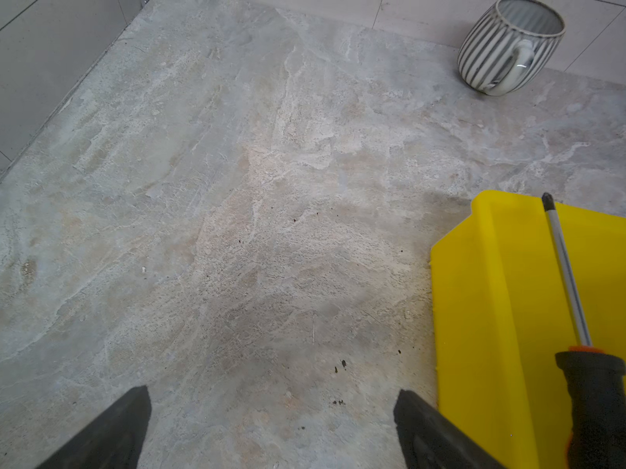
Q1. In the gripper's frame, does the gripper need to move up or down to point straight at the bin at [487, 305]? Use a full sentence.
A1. To aim directly at the bin at [487, 305], the end effector must shift, in its own frame, down.

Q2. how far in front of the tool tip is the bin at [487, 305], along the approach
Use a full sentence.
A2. The bin at [487, 305] lies ahead of the gripper tips, along the gripper axis, by 6.8 centimeters.

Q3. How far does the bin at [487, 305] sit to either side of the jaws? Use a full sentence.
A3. Taken left-right from the claw, the bin at [487, 305] is located 13.1 centimeters right.

